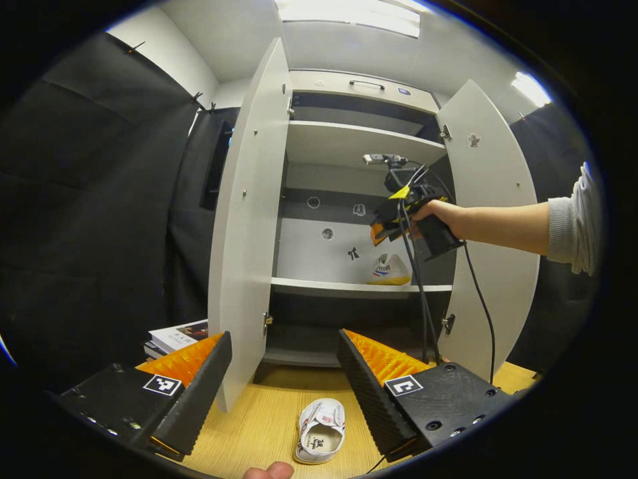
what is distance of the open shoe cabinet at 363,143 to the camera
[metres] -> Approx. 0.515 metres.
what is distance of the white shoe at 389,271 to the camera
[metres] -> Approx. 0.444 metres.
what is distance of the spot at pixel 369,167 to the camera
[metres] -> Approx. 0.697 metres.
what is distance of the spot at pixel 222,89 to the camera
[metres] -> Approx. 1.287 metres.
